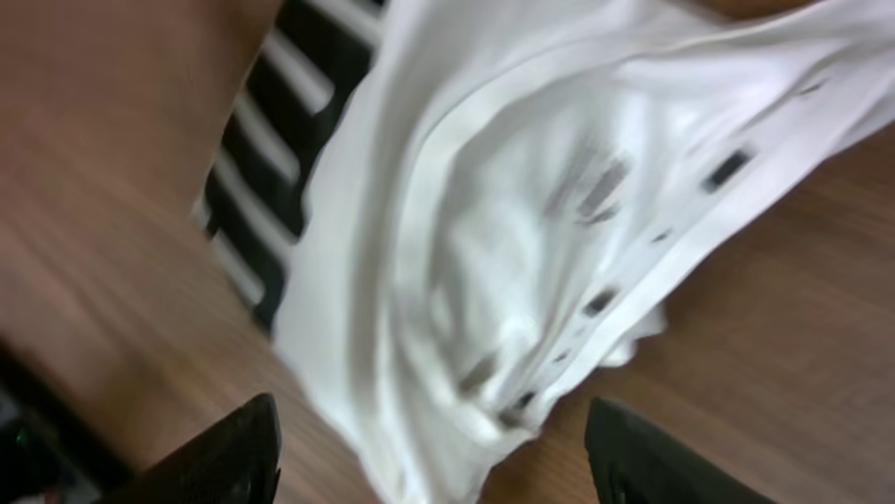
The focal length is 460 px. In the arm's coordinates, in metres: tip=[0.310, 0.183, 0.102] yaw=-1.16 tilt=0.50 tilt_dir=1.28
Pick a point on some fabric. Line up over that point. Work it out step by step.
Fabric: pixel (574, 135)
Spot straight below the gripper: (538, 310)
Error right in the image: about 0.012 m
Error up in the image: about 0.070 m
Image right, in the arm's axes = (cos(yaw), sin(yaw)) = (cos(-1.16), sin(-1.16)) = (0.399, -0.917)
Image up, in the arm's axes = (-sin(yaw), cos(yaw)) = (0.917, 0.399)
Move = error right * image right + error up * image up = 0.012 * (0.399, -0.917) + 0.070 * (0.917, 0.399) = (0.069, 0.017) m
Target = tip + move = (0.310, 0.183) + (0.069, 0.017) = (0.379, 0.200) m
Distance to move = sqrt(0.069^2 + 0.017^2) = 0.071 m
Lined up to begin with (within 0.02 m)? 0.071 >= 0.02, so no
